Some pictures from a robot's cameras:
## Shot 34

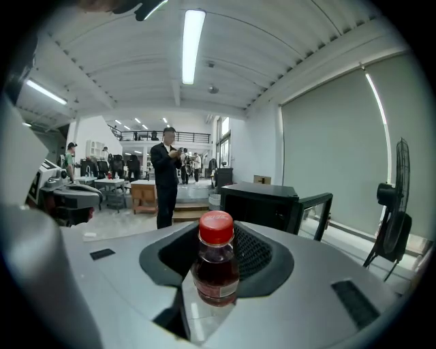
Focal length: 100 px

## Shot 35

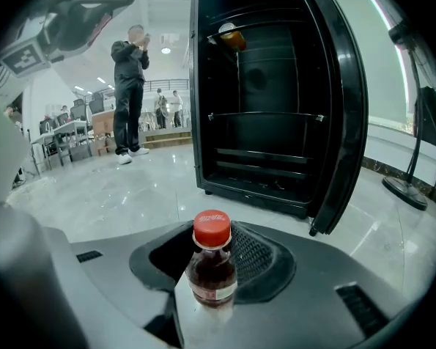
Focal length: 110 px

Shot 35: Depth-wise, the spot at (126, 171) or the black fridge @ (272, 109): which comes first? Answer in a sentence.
I'd say the black fridge @ (272, 109).
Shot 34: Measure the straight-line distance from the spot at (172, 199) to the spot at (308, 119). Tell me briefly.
Around 2.60 m.
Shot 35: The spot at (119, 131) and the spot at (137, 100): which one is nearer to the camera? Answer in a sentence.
The spot at (119, 131) is in front.
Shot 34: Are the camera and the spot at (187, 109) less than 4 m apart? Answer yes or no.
Yes.
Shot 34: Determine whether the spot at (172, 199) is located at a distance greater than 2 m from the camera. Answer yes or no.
No.
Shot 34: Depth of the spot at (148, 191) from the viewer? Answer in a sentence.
That's 2.05 m.
